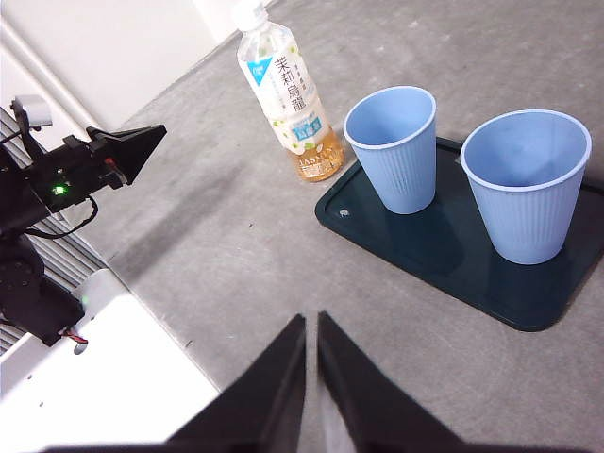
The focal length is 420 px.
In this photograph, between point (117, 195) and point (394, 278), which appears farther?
point (117, 195)

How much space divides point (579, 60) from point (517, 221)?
1.007 ft

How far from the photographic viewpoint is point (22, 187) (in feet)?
1.307

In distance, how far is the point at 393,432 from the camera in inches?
2.69

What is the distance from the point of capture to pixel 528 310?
1.106 ft

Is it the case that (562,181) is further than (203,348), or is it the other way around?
(203,348)

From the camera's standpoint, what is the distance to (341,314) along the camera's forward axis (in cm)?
40.0

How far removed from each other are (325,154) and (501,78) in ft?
0.782

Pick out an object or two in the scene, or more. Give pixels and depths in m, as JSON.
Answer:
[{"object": "cups", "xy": [395, 145], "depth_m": 0.357}]

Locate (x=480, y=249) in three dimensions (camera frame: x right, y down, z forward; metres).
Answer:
(0.155, 0.022, 0.385)

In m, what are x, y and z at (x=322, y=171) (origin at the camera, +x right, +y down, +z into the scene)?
(0.015, -0.065, 0.510)

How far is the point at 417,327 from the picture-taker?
1.202ft

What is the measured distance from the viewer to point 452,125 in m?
0.501

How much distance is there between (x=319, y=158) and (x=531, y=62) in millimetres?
286

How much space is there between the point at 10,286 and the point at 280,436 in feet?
1.515

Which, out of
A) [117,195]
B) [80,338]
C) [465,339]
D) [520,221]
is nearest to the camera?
[520,221]

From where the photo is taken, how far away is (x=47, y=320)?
0.485 m

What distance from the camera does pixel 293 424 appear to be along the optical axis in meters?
0.096
